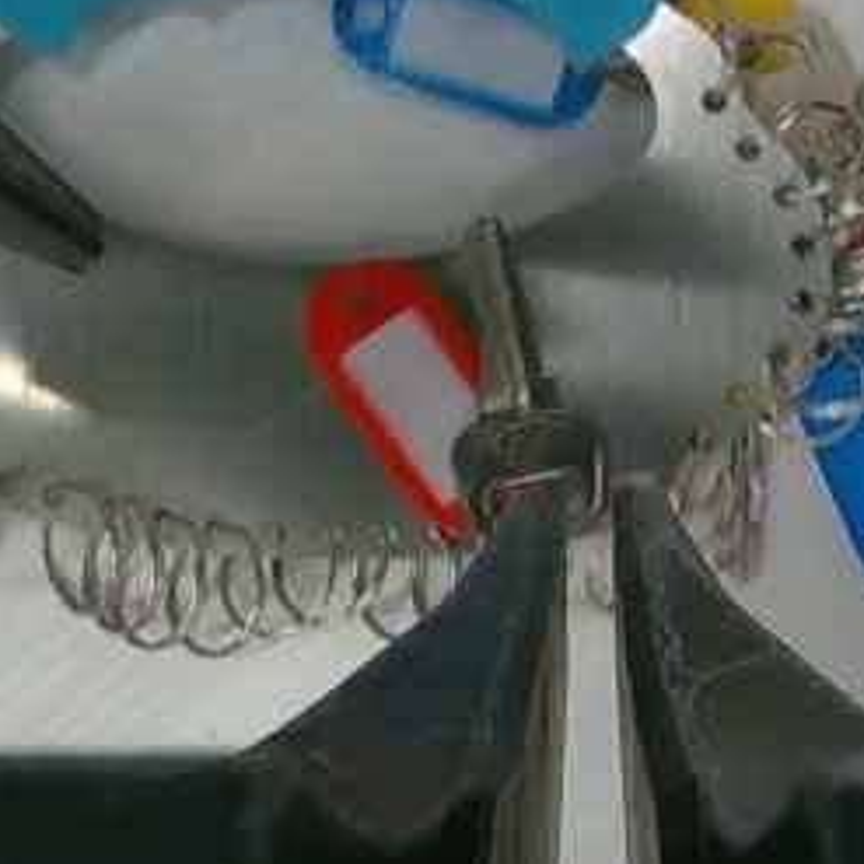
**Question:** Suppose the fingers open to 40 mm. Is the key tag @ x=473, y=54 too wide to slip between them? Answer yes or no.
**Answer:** No

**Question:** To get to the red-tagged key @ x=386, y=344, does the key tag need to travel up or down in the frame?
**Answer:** down

